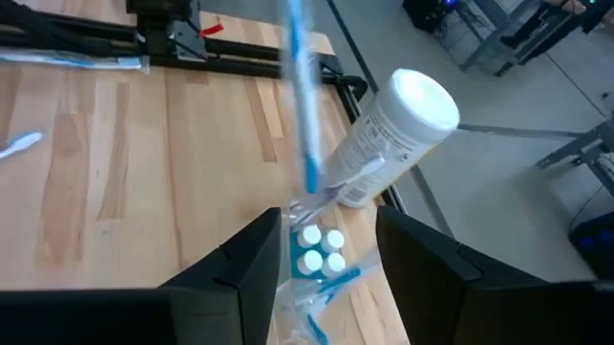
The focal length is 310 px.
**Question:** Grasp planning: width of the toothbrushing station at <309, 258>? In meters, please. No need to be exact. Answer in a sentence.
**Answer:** The width across the toothbrushing station at <309, 258> works out to 0.06 m.

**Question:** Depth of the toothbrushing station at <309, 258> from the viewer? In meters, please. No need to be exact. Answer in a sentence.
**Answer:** From the lens, the toothbrushing station at <309, 258> is about 0.34 m away.

